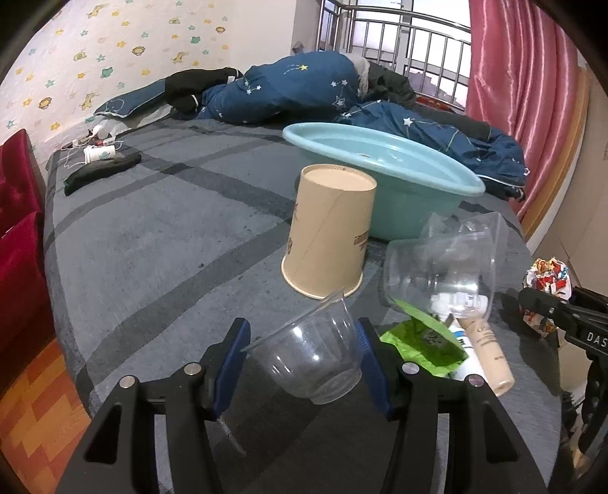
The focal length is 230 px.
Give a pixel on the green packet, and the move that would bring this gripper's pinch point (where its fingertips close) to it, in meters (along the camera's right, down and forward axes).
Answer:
(421, 342), offset (0.075, 0.014, -0.007)

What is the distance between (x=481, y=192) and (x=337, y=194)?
6.86 inches

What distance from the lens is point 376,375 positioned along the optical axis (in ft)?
0.250

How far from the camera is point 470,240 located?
0.543 feet

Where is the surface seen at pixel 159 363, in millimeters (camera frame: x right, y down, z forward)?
(-92, 66, 123)

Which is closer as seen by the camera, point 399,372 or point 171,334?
point 399,372

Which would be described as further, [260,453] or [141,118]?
[141,118]

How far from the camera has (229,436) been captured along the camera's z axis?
9.7cm

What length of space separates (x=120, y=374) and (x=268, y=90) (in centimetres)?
74.7

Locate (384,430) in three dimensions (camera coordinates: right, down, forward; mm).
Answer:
(50, 98, 104)

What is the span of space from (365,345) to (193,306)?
127 mm

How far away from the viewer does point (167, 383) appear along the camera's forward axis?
0.066 metres

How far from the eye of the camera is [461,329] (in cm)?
14.5

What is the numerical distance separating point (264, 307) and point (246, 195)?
187mm

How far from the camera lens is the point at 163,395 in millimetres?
61

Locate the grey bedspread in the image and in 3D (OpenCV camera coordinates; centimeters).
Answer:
(152, 247), at (-15.2, -1.6, 20.7)

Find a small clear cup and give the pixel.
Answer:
(310, 358)

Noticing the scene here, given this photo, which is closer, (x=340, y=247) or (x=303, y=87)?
(x=340, y=247)

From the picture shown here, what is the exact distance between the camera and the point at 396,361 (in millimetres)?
78

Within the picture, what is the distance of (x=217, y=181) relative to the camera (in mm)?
338
